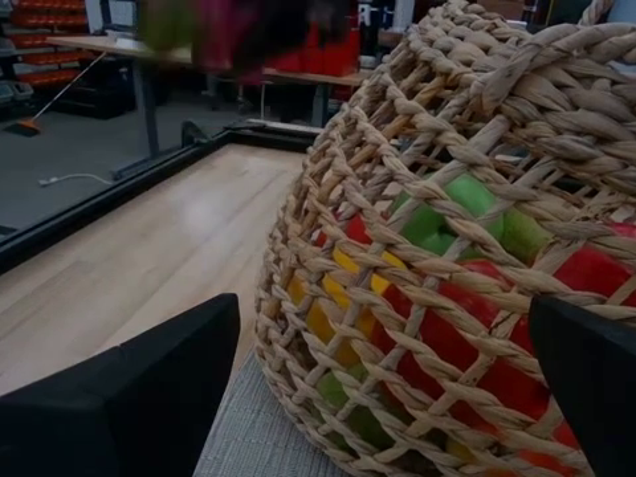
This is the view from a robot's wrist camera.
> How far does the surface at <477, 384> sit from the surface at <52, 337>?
about 30 centimetres
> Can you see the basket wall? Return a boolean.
true
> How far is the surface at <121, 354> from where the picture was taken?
about 7 centimetres
